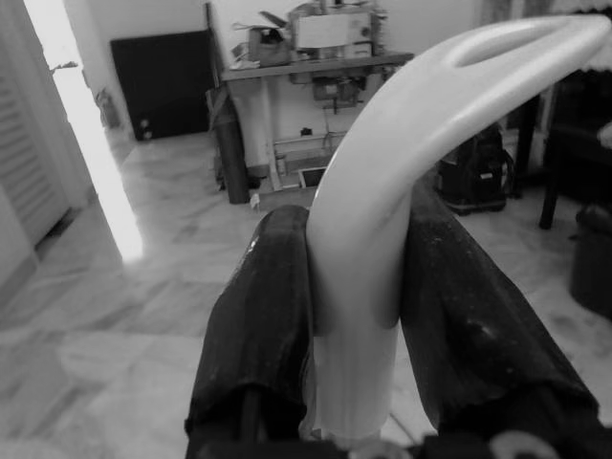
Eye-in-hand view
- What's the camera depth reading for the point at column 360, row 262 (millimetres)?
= 69
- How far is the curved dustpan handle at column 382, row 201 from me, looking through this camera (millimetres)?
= 63
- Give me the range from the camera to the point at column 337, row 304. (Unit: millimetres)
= 77
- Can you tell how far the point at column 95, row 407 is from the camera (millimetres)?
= 1041
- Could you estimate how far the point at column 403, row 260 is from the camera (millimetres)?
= 73
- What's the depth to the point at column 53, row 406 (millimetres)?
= 1056
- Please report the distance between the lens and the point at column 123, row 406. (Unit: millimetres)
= 1036
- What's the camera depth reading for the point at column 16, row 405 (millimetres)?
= 1073
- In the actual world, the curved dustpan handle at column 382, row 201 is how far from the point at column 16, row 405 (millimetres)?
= 1397
